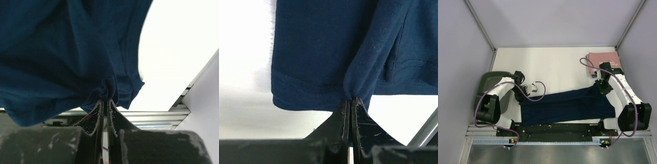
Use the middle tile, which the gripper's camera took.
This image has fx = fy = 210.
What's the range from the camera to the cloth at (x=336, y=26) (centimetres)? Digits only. 14.9
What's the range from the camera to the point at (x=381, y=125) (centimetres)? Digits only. 23.1
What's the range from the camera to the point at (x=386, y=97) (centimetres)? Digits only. 20.5
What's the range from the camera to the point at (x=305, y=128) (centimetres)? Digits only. 21.4
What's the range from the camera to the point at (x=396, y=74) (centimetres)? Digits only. 17.6
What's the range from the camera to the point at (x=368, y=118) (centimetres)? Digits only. 10.5
